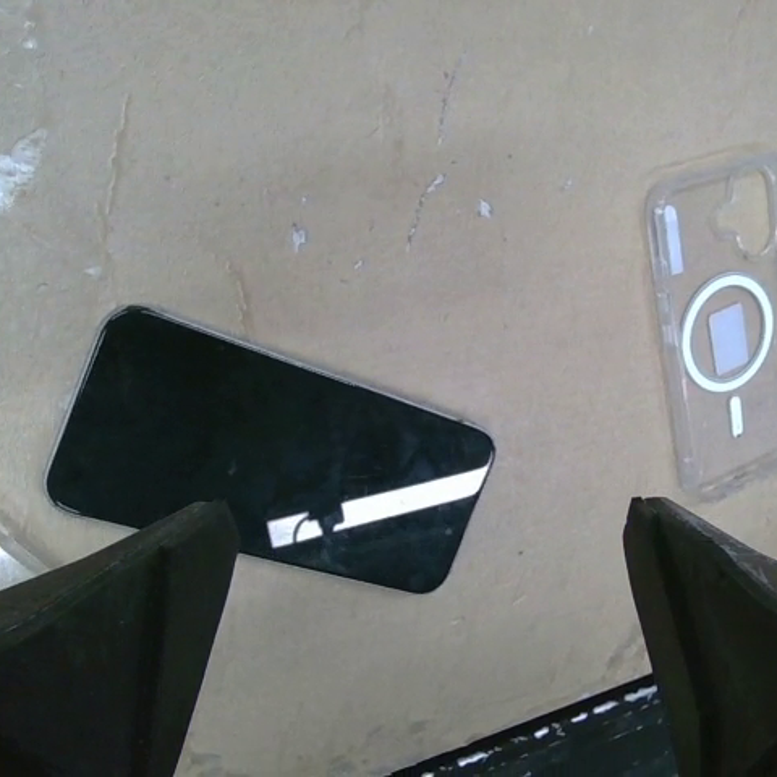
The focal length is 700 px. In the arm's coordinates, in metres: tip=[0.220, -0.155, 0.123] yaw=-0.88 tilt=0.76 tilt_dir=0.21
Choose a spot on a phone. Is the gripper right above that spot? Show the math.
Phone: at (208, 421)
Going straight down, the gripper lands at: (321, 416)
Error right in the image ~ -0.038 m
Error up in the image ~ 0.001 m
Image right, in the arm's axes = (cos(yaw), sin(yaw)) = (cos(-0.88), sin(-0.88)) = (0.637, -0.771)
Image up, in the arm's axes = (-sin(yaw), cos(yaw)) = (0.771, 0.637)
Move = error right * image right + error up * image up = -0.038 * (0.637, -0.771) + 0.001 * (0.771, 0.637) = (-0.023, 0.030) m
New position = tip + move = (0.220, -0.155) + (-0.023, 0.030) = (0.197, -0.125) m
Length of the move = sqrt((-0.023)**2 + 0.030**2) = 0.038 m
Lined up (within 0.02 m)? 0.038 >= 0.02, so no
